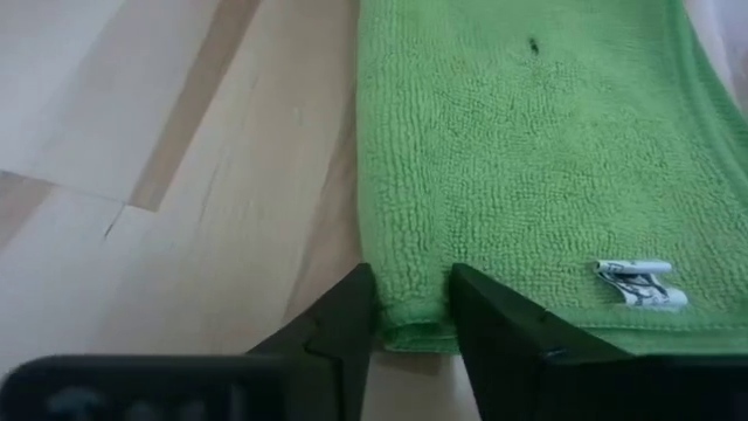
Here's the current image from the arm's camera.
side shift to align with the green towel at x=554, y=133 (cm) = right 6
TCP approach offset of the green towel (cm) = 5
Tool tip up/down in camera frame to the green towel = up
